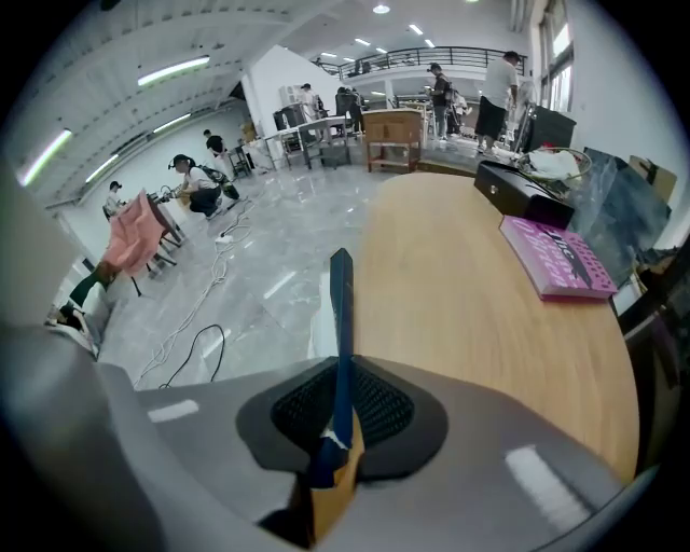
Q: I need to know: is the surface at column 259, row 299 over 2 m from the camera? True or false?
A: false
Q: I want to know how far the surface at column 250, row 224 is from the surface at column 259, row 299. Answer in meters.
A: 1.00
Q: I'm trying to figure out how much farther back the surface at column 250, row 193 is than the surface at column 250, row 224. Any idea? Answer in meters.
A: 0.82
